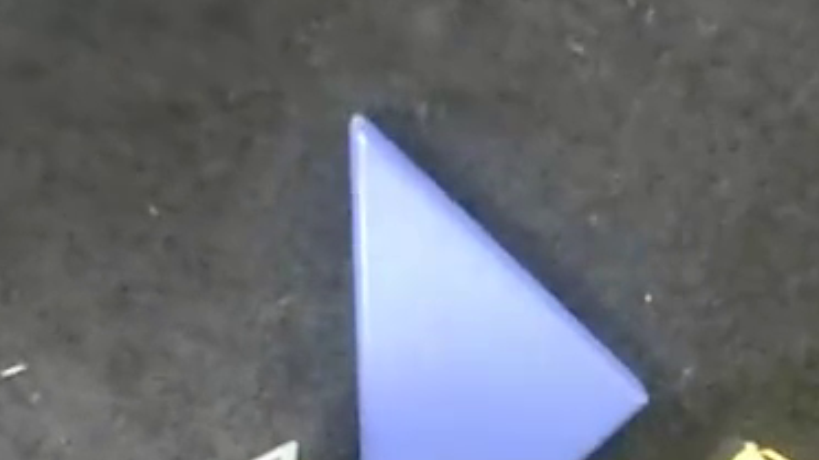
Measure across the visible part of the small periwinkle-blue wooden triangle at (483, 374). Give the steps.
Actual size ≈ 3.3 cm
Edges: (358, 380), (629, 369)
Size in pixels = √((629 − 358)² + (380 − 369)²) = 271 px
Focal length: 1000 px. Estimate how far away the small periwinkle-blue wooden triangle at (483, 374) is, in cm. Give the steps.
Depth = focal length × actual size / size in pixels = 1000 × 3.3 / 271 = 12.2 cm
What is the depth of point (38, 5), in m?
0.11
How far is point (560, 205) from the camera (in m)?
0.12
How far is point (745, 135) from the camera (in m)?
0.12
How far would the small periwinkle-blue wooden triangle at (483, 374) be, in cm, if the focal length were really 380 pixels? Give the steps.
Depth = focal length × actual size / size in pixels = 380 × 3.3 / 271 = 4.6 cm
